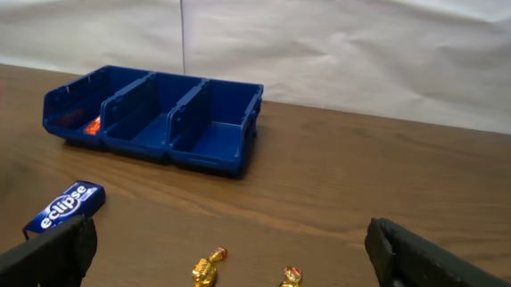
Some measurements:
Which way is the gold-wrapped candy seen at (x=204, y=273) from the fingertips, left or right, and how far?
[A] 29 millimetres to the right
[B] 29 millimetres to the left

B

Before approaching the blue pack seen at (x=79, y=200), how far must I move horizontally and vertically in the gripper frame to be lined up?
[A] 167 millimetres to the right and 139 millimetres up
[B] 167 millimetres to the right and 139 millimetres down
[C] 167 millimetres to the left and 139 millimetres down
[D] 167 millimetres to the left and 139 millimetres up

C

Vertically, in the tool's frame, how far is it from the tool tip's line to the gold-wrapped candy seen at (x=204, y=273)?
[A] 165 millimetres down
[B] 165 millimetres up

A

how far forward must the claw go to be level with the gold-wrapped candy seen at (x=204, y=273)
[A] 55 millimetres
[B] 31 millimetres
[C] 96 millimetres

C

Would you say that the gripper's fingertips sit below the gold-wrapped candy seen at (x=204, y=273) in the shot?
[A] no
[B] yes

A

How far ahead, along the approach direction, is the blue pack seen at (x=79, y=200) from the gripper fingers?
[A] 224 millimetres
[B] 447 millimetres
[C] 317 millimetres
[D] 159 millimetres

D

